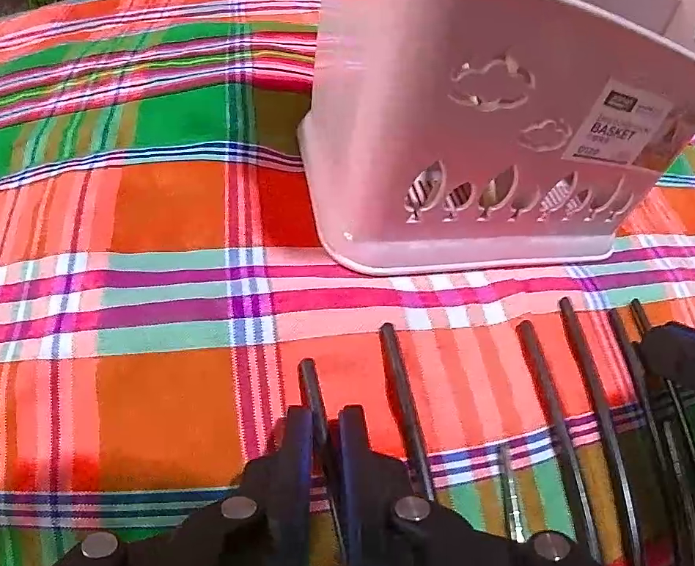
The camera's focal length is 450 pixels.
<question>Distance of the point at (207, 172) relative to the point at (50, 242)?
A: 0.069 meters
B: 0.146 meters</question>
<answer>A: 0.069 meters</answer>
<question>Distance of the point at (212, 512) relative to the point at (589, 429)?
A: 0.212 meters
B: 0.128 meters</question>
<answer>B: 0.128 meters</answer>
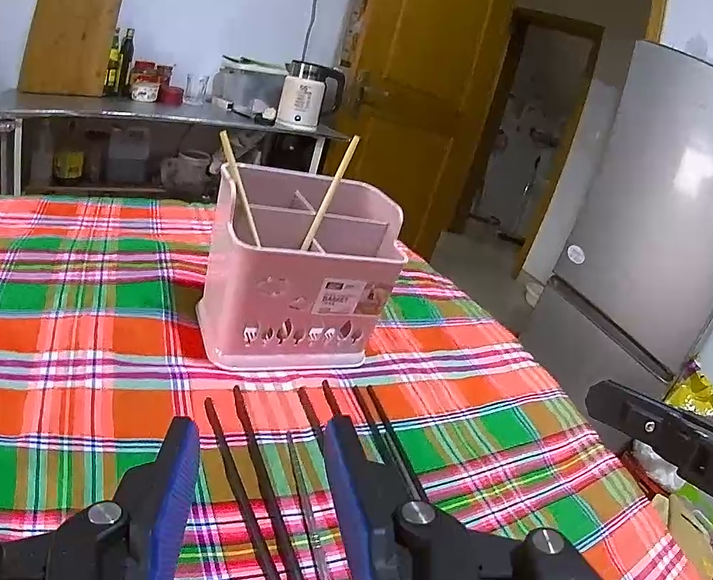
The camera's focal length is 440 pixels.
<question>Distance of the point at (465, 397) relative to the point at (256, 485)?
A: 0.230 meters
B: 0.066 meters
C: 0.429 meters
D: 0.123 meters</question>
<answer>A: 0.230 meters</answer>
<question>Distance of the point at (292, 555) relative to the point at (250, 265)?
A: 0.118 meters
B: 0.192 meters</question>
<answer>B: 0.192 meters</answer>
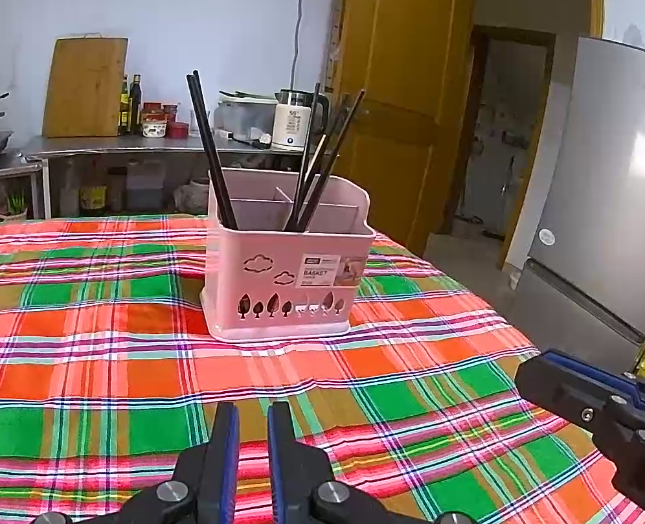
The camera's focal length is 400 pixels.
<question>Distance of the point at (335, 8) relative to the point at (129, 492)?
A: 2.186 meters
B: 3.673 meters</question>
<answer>A: 2.186 meters</answer>
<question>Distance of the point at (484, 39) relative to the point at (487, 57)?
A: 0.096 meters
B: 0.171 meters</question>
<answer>B: 0.171 meters</answer>
